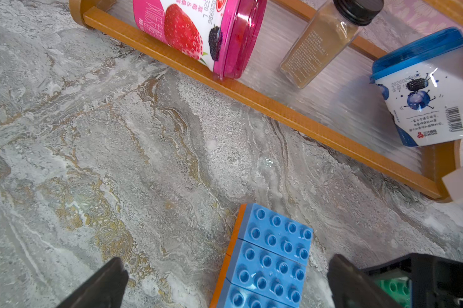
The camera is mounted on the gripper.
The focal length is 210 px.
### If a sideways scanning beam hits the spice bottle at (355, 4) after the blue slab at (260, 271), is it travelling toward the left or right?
right

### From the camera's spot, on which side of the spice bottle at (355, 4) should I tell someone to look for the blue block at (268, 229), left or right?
left

